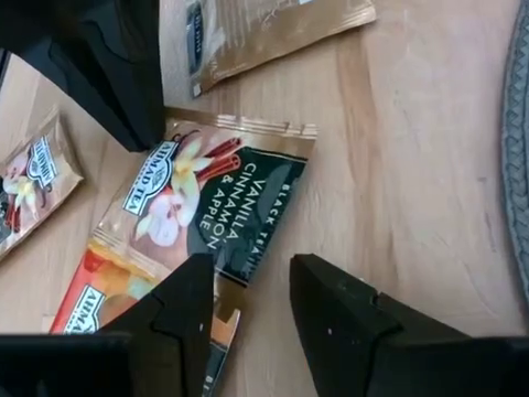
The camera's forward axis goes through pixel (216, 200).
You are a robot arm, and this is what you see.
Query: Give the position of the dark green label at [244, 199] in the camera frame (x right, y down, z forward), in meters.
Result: (0.009, 0.000, 0.123)
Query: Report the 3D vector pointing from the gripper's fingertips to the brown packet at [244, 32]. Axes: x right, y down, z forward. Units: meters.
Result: (0.001, -0.088, 0.040)
